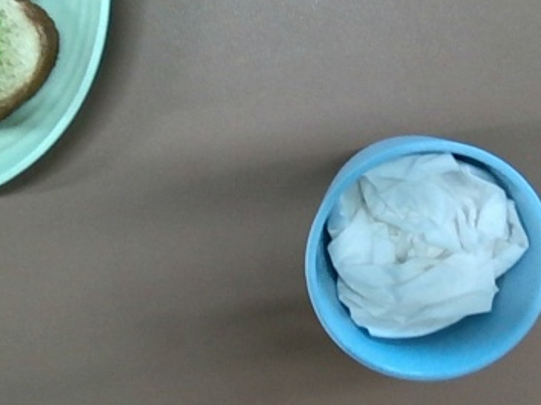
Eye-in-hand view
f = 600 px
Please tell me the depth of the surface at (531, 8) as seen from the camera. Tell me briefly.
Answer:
Approximately 260mm.
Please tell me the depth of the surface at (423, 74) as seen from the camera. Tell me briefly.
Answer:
Approximately 270mm.
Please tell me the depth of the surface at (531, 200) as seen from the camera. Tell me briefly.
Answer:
Approximately 186mm.
